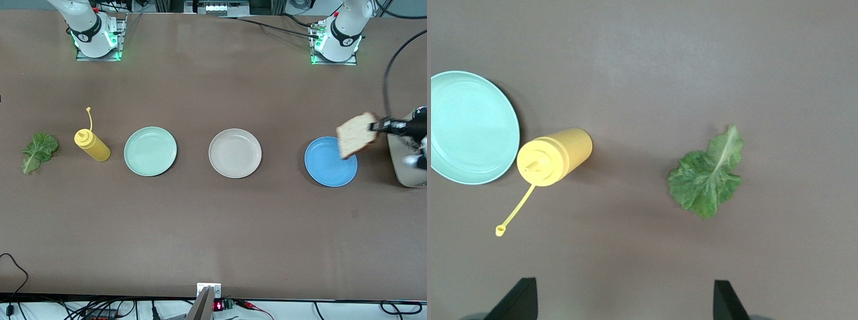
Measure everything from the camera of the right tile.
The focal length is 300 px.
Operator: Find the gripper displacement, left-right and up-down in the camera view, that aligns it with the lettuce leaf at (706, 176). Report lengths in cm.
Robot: 11.7cm to the right / 1.9cm up
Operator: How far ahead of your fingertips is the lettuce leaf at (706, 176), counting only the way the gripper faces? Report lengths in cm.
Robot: 36.8cm
